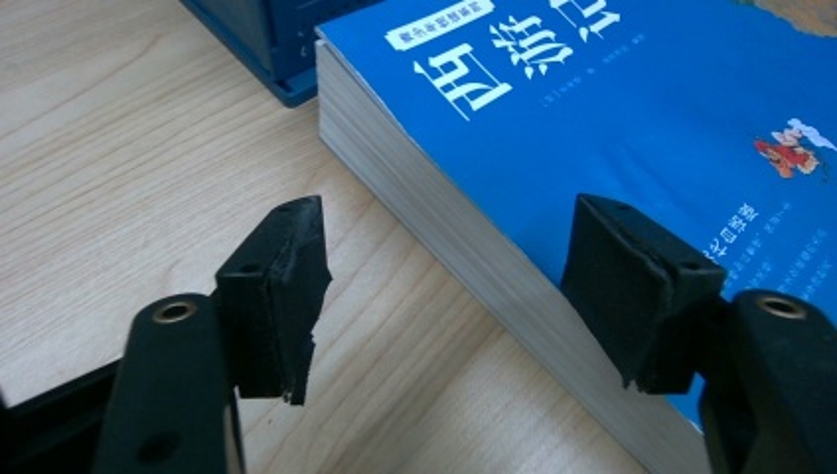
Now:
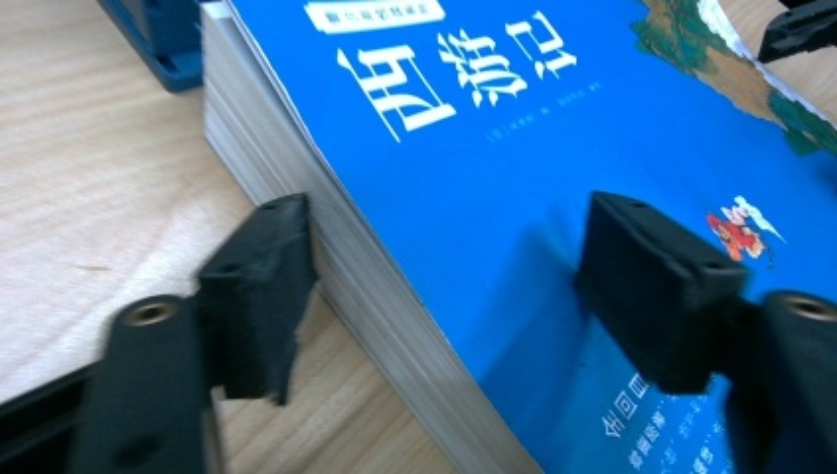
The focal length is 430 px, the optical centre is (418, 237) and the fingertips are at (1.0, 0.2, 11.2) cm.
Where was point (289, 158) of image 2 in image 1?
[390, 142]
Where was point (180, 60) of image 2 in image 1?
[294, 81]
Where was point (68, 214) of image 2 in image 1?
[241, 206]
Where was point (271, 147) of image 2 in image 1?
[374, 136]
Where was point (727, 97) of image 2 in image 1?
[787, 20]
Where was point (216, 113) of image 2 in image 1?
[327, 117]
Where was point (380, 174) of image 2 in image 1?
[460, 144]
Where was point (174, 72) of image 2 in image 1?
[291, 91]
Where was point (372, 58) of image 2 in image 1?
[439, 60]
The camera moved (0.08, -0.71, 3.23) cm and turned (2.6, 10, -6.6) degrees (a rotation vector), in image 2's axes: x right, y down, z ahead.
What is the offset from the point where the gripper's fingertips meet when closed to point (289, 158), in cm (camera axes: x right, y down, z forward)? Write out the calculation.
Same point in image 1: (390, 142)
Lens distortion: small
With the camera's turn undone = (390, 142) rotated by (-2.6, -10, 6.6) degrees = (324, 153)
Shift in x = 324 - 289 = 35 px
Pixels from centre = 324 - 418 = -94 px
Depth = (focal length * move right - pixels from centre * move ahead) / shift = (430 * 0.08 - (-94) * 3.23) / 35 = (34.4 - (-303.62)) / 35 = 338.02 / 35 = 9.7 cm
Right of the camera = (x - centre x) * depth / focal length = (289 - 418) * 9.7 / 430 = -2.9 cm
Down from the camera = (y - centre y) * depth / focal length = (158 - 237) * 9.7 / 430 = -1.8 cm
Offset = (right, down, depth) - fingertips = (-2.9, -1.8, 9.7) - (1.0, 0.2, 11.2) = (-3.9, -2.0, -1.5) cm
If I closed now, would that point be between the fingertips? no
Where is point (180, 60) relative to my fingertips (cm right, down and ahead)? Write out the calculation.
Same point in image 1: (294, 81)
Lens distortion: small
With the camera's turn undone = (294, 81) rotated by (-2.6, -10, 6.6) degrees = (230, 75)
Shift in x = 230 - 180 = 50 px
Pixels from centre = 230 - 418 = -188 px
Depth = (focal length * move right - pixels from centre * move ahead) / shift = (430 * 0.08 - (-188) * 3.23) / 50 = (34.4 - (-607.24)) / 50 = 641.64 / 50 = 12.8 cm
Right of the camera = (x - centre x) * depth / focal length = (180 - 418) * 12.8 / 430 = -7.1 cm
Down from the camera = (y - centre y) * depth / focal length = (60 - 237) * 12.8 / 430 = -5.3 cm
Offset = (right, down, depth) - fingertips = (-7.1, -5.3, 12.8) - (1.0, 0.2, 11.2) = (-8.1, -5.5, 1.6) cm
If I closed now, would that point be between the fingertips? no
